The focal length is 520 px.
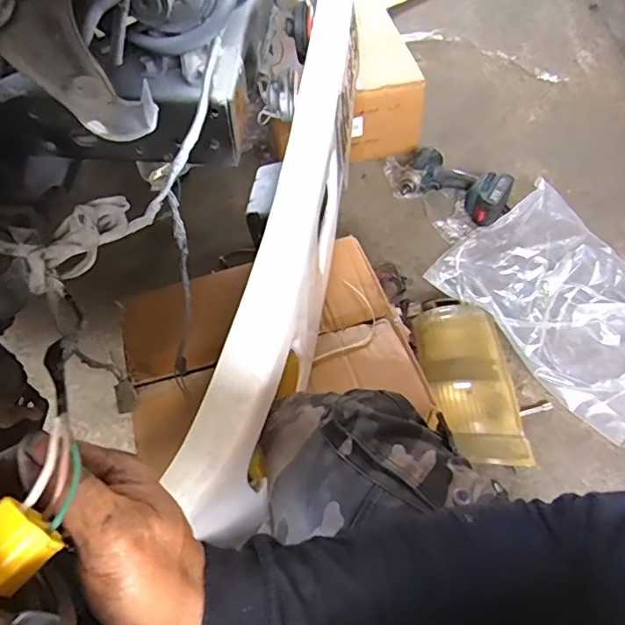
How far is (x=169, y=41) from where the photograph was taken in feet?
1.96

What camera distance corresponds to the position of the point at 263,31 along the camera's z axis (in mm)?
820

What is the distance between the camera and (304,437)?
50.5cm

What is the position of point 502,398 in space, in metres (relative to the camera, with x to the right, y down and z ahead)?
(0.326, 0.147, 0.896)

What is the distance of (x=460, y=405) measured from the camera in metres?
0.87

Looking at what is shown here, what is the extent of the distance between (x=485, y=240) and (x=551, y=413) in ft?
1.28

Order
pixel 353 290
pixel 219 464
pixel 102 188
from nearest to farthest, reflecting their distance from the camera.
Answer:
pixel 219 464 < pixel 353 290 < pixel 102 188

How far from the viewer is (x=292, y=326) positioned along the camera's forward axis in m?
0.61

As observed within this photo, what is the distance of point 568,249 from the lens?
45.10 inches

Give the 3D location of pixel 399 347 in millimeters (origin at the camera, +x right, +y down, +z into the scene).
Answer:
(132, 52, 787)

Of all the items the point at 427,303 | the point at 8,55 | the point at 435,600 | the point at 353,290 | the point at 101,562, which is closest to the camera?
the point at 101,562

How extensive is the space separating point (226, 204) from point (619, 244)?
93.4 centimetres

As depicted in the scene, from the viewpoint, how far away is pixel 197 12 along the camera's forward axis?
1.831ft

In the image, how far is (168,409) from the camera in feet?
2.41

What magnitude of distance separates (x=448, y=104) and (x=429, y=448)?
1.19 metres

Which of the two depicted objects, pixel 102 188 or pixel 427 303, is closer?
pixel 427 303

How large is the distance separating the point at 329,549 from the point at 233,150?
53.5 centimetres

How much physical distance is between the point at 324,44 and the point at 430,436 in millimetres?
682

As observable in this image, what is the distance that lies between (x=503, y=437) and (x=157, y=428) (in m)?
0.55

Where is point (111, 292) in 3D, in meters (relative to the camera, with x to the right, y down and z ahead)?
(-0.440, -0.043, 1.144)

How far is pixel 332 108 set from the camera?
78.3 cm

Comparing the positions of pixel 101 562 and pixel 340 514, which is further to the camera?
pixel 340 514

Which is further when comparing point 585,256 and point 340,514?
point 585,256
